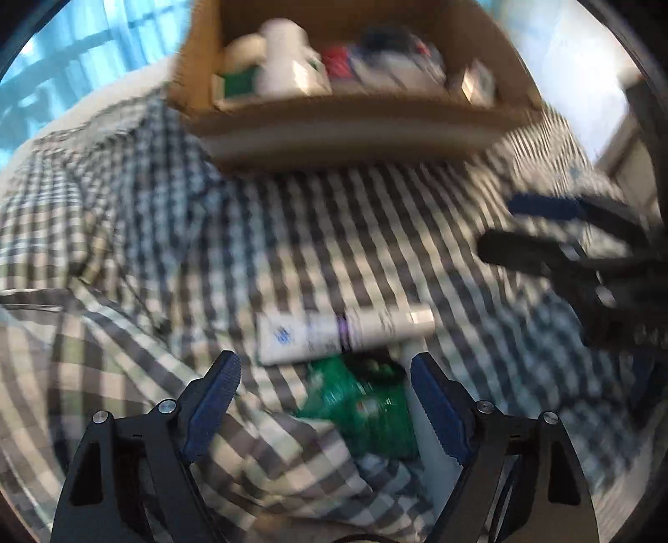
depth of the rumpled grey-and-white checked cloth @ x=292, y=234
Answer in centimeters. Roughly is fine. Don't use digits.
Answer: nineteen centimetres
Length of the straight line joining the crinkled green plastic packet @ x=363, y=405 and the rumpled grey-and-white checked cloth @ x=292, y=234? Answer in centimeters. Roughly is fine. Don't use digits.
Answer: thirteen centimetres
Which is closer to the camera if you compare the spot at x=404, y=158 and the spot at x=495, y=122?
Answer: the spot at x=495, y=122
What is the distance between the camera and the crinkled green plastic packet @ x=363, y=405? Answer in centimeters. Roughly is fine. Don't use digits.
Answer: fourteen centimetres
